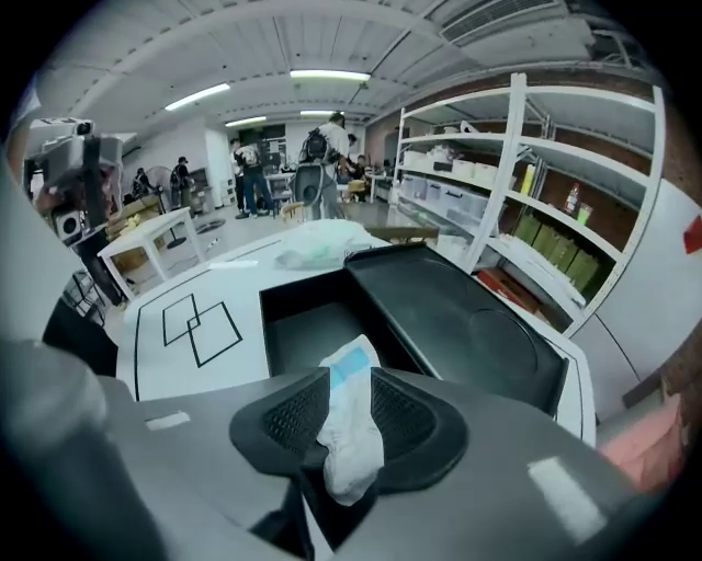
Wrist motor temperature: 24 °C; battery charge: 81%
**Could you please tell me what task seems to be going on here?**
The gripper seems to be moving a soft white item at a table, possibly to put it into or take it out of the black box.

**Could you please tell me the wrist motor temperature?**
The wrist motor temperature is 24 °C.

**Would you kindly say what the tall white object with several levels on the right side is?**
It is a shelving unit with various items stored on it.

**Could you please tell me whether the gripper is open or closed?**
The gripper is closed around a soft white item with a light blue patch.

**From the tray at pixel (x=312, y=328), how far is the spot at (x=396, y=273)? No need to be exact.**
Just about 12 cm.

**Which is farther out, the spot at (x=459, y=219) or the spot at (x=459, y=289)?**
I think the spot at (x=459, y=219).

